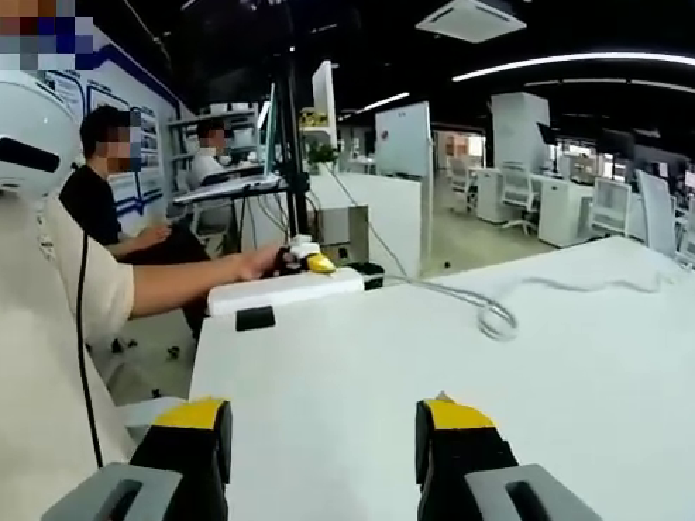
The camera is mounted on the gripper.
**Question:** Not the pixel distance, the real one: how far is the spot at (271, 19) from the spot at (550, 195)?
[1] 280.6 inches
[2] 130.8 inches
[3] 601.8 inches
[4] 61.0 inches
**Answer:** 2

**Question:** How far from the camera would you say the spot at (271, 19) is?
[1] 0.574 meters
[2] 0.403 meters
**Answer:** 1

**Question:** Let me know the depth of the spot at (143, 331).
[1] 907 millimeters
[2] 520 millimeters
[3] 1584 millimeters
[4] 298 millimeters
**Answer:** 3

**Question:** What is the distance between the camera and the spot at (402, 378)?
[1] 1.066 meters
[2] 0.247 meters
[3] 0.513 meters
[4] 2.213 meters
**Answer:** 2

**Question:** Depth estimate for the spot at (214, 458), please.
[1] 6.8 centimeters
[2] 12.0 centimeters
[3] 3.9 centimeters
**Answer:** 1

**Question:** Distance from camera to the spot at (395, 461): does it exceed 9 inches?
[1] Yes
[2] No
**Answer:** 2

